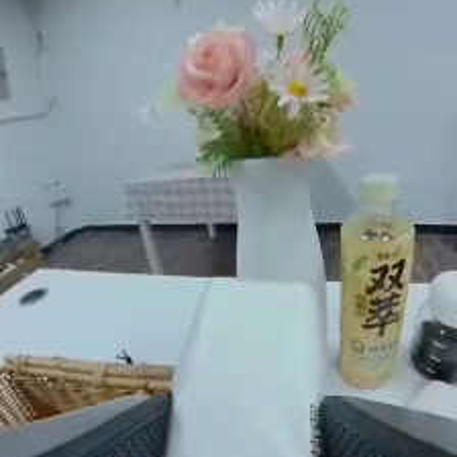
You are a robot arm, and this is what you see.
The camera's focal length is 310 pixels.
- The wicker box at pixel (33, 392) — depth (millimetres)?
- 248 millimetres from the camera.
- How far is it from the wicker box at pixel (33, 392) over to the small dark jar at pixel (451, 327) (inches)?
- Straight line: 15.8 inches.
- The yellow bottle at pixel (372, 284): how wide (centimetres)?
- My estimate is 5.5 centimetres.
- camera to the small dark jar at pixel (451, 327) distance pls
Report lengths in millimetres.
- Depth: 246 millimetres.
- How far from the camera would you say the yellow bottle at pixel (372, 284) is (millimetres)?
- I'd estimate 227 millimetres.
